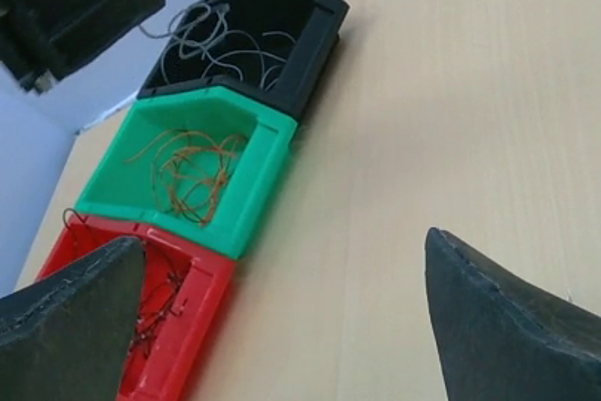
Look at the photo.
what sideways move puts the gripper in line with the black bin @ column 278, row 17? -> Left by 0.6 inches
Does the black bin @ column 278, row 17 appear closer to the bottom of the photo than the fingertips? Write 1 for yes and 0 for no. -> 0
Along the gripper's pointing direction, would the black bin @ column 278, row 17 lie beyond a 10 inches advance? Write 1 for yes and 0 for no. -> 1
